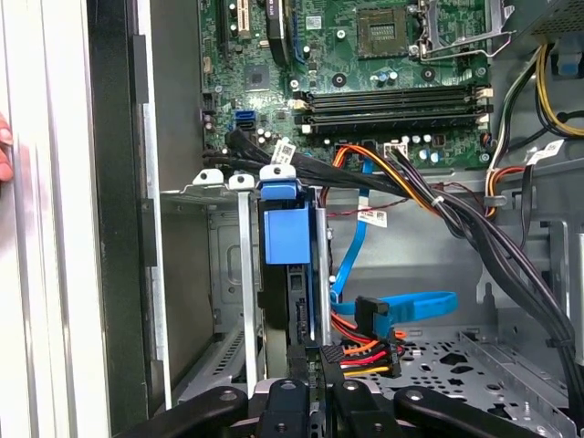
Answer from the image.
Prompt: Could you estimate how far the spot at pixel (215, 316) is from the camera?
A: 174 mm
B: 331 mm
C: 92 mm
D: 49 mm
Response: B

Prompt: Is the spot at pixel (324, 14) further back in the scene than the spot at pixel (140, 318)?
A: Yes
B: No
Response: A

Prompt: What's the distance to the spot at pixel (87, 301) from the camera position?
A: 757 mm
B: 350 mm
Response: B

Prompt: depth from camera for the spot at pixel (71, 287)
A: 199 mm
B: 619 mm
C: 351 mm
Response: C

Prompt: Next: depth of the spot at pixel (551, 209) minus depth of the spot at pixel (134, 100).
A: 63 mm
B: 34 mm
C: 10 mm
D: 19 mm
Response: A

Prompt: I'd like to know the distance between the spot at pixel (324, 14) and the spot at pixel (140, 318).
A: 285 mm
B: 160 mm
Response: A

